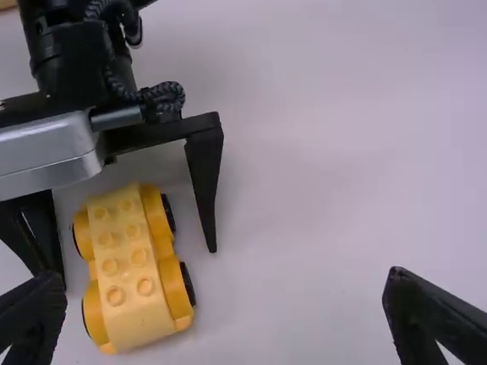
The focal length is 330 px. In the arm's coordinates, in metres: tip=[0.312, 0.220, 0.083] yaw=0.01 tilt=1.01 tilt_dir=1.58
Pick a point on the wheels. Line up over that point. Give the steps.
Wheels: at (94, 315)
Going straight down, the gripper lands at: (224, 330)
Error right in the picture: about -0.069 m
Error up in the picture: about 0.004 m
Picture right, in the arm's axes = (cos(yaw), sin(yaw)) = (cos(0.01), sin(0.01)) = (1.000, 0.010)
Picture up, in the arm's axes = (-sin(yaw), cos(yaw)) = (-0.010, 1.000)
Move = error right * picture right + error up * picture up = -0.069 * (1.000, 0.010) + 0.004 * (-0.010, 1.000) = (-0.069, 0.003) m
New position = tip + move = (0.312, 0.220) + (-0.069, 0.003) = (0.243, 0.223) m
Distance to move = sqrt((-0.069)^2 + 0.003^2) = 0.069 m
Lined up already (within 0.02 m)? 0.069 >= 0.02, so no
